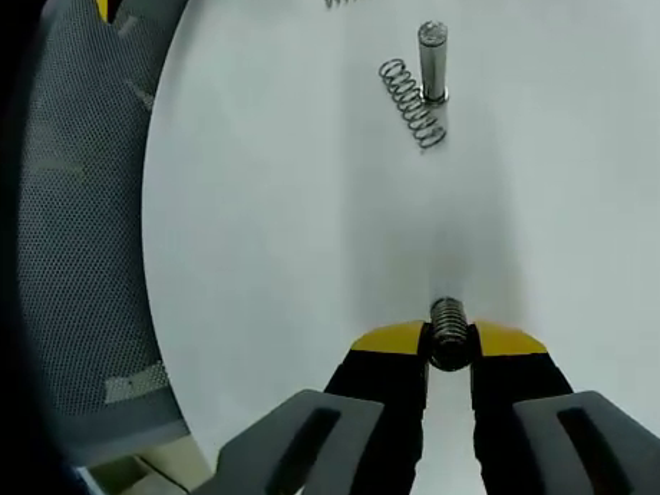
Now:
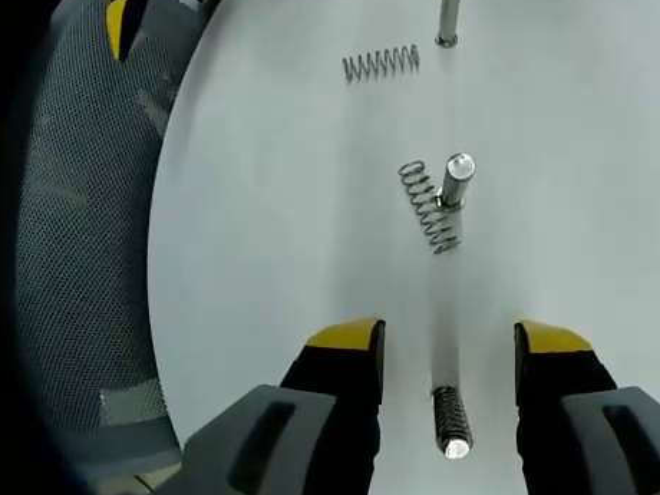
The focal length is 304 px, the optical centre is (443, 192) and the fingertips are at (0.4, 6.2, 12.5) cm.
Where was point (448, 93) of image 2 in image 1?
[425, 6]
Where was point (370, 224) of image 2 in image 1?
[355, 127]
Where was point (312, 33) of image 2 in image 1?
out of view
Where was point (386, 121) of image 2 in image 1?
[366, 33]
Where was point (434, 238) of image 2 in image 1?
[419, 133]
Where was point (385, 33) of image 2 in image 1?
out of view
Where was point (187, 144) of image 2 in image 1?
[178, 94]
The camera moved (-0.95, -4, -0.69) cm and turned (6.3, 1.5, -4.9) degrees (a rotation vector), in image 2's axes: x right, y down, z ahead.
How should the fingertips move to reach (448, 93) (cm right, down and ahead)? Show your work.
Same point in image 1: (425, 6)
Lens distortion: too large to triangulate
Depth by eye ≈ 19.4 cm
Right of the camera ≈ 0.3 cm
Down from the camera ≈ -6.6 cm
From the fingertips = (right, down, depth) − fingertips = (0.3, -6.6, 19.4) − (0.4, 6.2, 12.5) = (-0.1, -12.8, 6.9) cm
Between the fingers? no
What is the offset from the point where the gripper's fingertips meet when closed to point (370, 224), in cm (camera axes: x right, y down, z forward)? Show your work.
Same point in image 1: (355, 127)
Lens distortion: small
Without the rotation = (355, 127) rotated by (-6.3, -1.5, 4.9) degrees = (352, 153)
Parallax in y = 153 − 224 = -71 px
Pixels from centre = 153 − 192 = -39 px
Depth = (focal length × move down − pixels from centre × move ahead) / parallax = (304 × (-4) − (-39) × (-0.69)) / (-71) = (-1216 − 26.91) / (-71) = -1242.91 / (-71) = 17.5 cm
Right of the camera = (x − centre x) × depth / focal length = (370 − 443) × 17.5 / 304 = -4.2 cm
Down from the camera = (y − centre y) × depth / focal length = (224 − 192) × 17.5 / 304 = 1.8 cm
From the fingertips = (right, down, depth) − fingertips = (-4.2, 1.8, 17.5) − (0.4, 6.2, 12.5) = (-4.6, -4.4, 5.0) cm
Between the fingers? no
